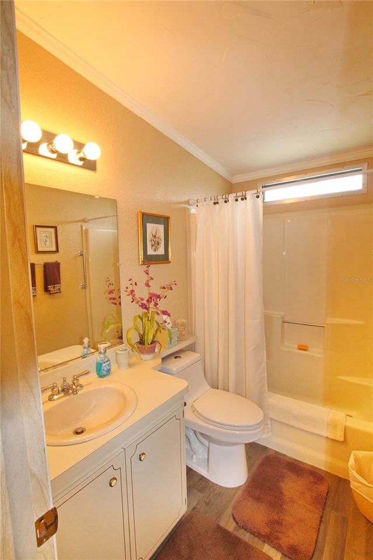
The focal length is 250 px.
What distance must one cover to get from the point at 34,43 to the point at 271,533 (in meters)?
2.68

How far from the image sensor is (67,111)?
4.12 feet

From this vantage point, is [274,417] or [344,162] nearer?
[274,417]

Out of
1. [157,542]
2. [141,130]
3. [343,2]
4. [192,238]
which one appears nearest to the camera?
[343,2]

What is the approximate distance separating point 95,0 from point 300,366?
2797 millimetres

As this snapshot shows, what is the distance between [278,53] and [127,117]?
891 mm

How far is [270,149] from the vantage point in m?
2.17

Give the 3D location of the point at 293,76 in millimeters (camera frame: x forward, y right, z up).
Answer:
(1332, 570, 1086)

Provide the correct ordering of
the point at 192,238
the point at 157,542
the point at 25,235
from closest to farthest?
1. the point at 25,235
2. the point at 157,542
3. the point at 192,238

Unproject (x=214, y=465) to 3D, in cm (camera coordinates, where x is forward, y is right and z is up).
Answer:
(170, 19, -126)

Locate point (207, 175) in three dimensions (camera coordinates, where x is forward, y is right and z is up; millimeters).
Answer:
(2373, 202, 994)

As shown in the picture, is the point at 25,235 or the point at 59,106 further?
the point at 59,106

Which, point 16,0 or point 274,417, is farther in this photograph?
point 274,417

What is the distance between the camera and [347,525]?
139 centimetres

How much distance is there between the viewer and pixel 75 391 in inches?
46.5

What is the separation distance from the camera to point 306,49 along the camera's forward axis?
3.84 feet

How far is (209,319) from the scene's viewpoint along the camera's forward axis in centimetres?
208

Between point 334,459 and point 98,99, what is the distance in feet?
9.01

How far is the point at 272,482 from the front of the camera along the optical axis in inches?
65.9

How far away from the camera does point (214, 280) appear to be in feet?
6.67

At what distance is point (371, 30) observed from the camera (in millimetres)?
1073

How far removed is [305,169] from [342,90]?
3.56 feet

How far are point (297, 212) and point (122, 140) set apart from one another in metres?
1.75
